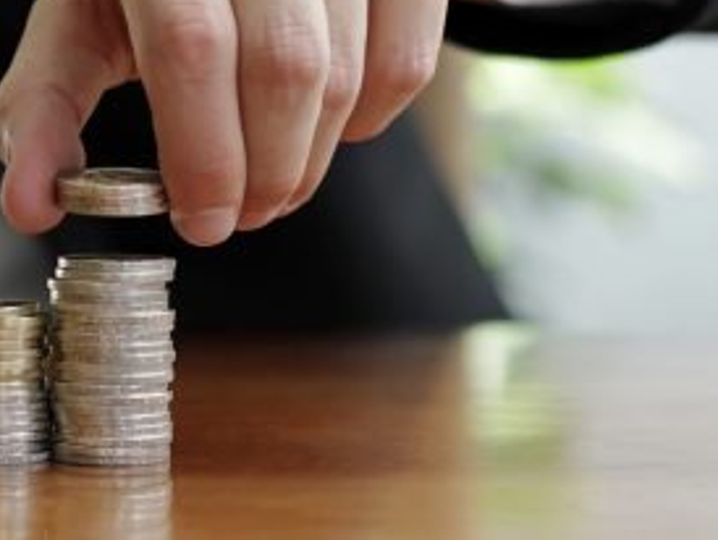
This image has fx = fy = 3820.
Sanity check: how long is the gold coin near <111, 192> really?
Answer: 23 millimeters
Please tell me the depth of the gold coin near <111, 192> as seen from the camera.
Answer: 795 millimeters
